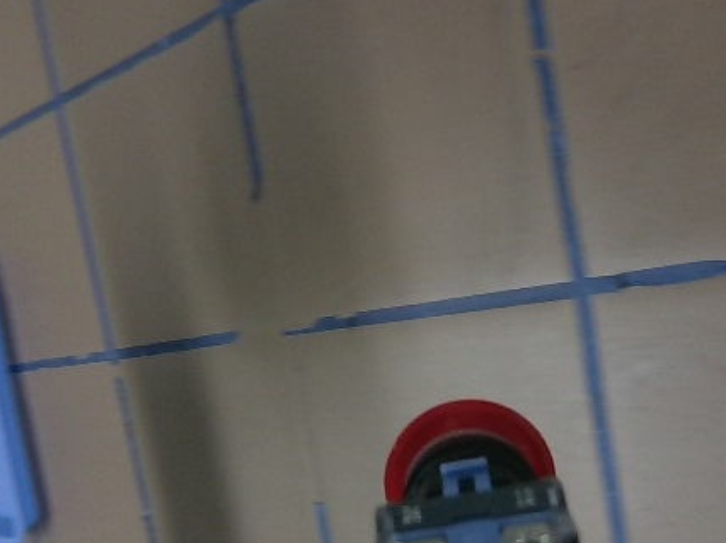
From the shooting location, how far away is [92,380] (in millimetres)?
803

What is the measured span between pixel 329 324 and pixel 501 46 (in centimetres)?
23.2

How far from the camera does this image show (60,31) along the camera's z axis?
745 millimetres

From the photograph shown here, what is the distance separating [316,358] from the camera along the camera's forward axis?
0.59 meters

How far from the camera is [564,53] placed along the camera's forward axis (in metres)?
0.43

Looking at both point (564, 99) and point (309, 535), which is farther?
point (309, 535)

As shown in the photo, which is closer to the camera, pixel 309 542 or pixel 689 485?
pixel 689 485

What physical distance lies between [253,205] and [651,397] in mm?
331

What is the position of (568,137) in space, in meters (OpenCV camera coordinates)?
(0.115, -0.075, 0.437)

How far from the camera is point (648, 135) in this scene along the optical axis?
1.336 feet

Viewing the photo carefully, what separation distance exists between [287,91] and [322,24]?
0.06m

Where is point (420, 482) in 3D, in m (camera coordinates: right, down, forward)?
(0.012, 0.044, 0.163)

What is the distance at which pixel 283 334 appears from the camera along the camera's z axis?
611 millimetres

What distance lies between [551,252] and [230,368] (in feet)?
1.03

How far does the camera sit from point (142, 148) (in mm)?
691

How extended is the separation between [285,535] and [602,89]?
0.43 m

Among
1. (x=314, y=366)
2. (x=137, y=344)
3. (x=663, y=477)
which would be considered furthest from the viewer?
(x=137, y=344)

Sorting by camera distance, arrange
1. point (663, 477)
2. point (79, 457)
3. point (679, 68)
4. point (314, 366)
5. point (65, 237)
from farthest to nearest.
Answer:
point (79, 457) > point (65, 237) > point (314, 366) > point (663, 477) > point (679, 68)

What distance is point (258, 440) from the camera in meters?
0.65

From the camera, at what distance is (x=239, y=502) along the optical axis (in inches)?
26.65

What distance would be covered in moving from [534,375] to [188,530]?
41.1cm

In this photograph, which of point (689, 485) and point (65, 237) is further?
point (65, 237)

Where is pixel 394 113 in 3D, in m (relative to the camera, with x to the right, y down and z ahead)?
(0.021, -0.102, 0.514)
